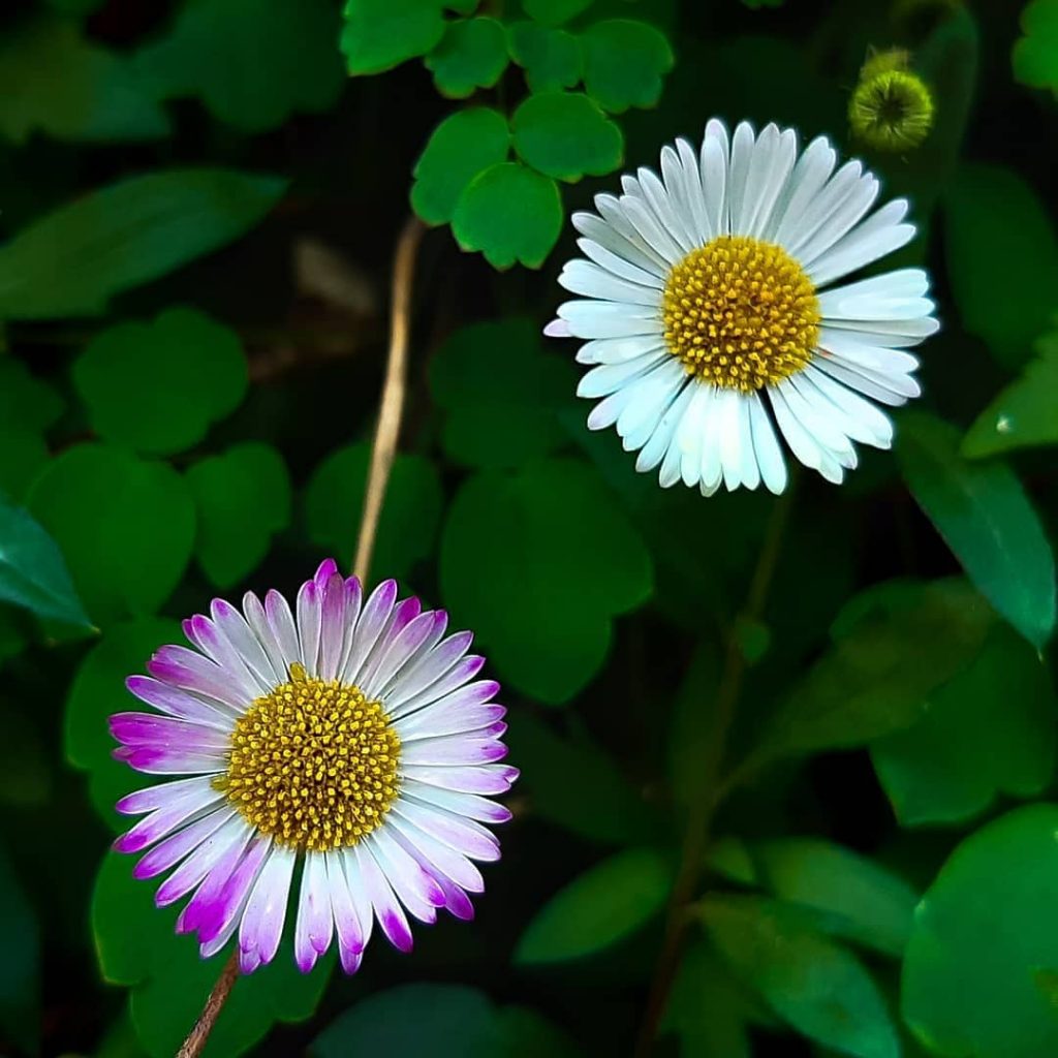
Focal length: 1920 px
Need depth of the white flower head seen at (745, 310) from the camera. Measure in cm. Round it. 10 cm
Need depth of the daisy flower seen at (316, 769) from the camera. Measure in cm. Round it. 10 cm
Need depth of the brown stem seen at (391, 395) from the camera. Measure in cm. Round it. 11 cm
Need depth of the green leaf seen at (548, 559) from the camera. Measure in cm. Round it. 10 cm
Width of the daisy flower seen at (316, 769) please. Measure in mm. 20 mm
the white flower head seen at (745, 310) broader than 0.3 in yes
